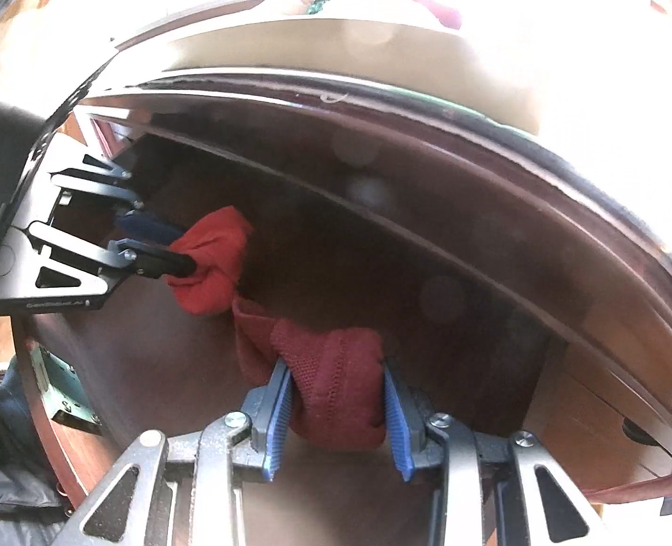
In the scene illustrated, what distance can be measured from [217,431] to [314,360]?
4.7cm

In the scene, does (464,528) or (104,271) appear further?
(104,271)

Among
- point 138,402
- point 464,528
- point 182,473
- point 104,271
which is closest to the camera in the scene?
point 464,528

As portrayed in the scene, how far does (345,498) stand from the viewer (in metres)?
0.163

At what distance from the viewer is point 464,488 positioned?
0.049 metres

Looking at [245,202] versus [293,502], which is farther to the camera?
[245,202]

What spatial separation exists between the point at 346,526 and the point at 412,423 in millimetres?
156

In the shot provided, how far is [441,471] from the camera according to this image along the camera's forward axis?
60 millimetres

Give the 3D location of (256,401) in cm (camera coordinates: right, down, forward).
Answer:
(-2.6, 4.2, 8.7)

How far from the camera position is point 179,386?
0.214 meters

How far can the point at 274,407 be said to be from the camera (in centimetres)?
8.4

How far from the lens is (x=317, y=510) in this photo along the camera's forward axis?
15.8 cm

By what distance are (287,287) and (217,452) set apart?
8.15 inches

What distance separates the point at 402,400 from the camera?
8.7cm

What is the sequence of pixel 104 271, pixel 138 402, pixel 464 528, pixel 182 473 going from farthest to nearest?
pixel 138 402 > pixel 104 271 > pixel 182 473 > pixel 464 528

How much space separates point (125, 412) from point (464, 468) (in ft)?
0.908

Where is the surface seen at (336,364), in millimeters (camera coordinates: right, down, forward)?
(0, 34, 106)

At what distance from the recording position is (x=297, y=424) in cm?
10.6

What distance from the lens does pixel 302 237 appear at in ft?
0.973

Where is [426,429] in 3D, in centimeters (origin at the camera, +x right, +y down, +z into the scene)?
(2.7, 4.6, 7.4)

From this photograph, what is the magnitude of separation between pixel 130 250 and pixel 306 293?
154 millimetres

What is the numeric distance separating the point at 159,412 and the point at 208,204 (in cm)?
24.6
